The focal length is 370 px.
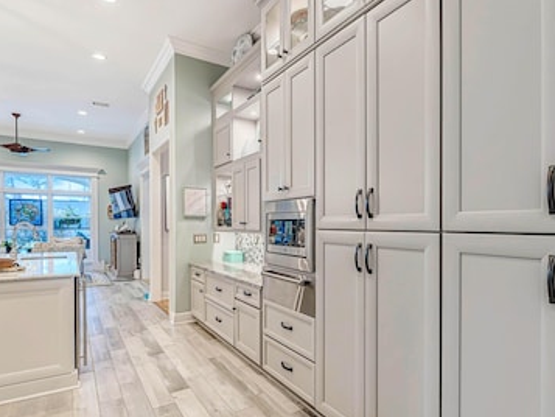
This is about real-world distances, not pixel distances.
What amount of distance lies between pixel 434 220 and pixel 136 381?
8.56ft

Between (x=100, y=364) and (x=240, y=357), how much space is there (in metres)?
1.20

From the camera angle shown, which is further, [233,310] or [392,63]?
[233,310]

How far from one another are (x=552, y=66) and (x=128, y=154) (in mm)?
9903

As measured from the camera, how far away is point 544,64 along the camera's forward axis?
1.08 m

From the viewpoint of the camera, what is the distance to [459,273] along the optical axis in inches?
52.6

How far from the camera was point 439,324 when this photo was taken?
141cm

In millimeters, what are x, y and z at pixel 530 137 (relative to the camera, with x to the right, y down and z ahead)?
(826, -227, 1118)

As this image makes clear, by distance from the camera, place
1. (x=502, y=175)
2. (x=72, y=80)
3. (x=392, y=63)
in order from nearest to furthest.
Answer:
1. (x=502, y=175)
2. (x=392, y=63)
3. (x=72, y=80)

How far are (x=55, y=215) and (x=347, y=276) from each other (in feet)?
30.4

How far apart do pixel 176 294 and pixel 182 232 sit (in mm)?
725

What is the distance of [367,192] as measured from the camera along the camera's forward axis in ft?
5.86

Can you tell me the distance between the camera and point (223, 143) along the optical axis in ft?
14.3

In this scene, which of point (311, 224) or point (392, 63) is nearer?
point (392, 63)

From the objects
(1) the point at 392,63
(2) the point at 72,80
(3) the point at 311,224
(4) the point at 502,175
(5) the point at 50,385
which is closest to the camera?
(4) the point at 502,175

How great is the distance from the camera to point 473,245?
4.20 feet

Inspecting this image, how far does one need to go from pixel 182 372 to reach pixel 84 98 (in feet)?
17.4

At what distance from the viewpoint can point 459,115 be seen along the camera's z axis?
4.43ft

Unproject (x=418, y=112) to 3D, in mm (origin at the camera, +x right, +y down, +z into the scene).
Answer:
(611, -401, 1529)

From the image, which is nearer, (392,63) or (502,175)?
(502,175)

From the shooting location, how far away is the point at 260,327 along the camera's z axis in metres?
2.89

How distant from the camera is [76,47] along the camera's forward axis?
4.68 meters

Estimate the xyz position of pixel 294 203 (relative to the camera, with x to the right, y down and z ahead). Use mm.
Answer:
(131, -26, 2406)
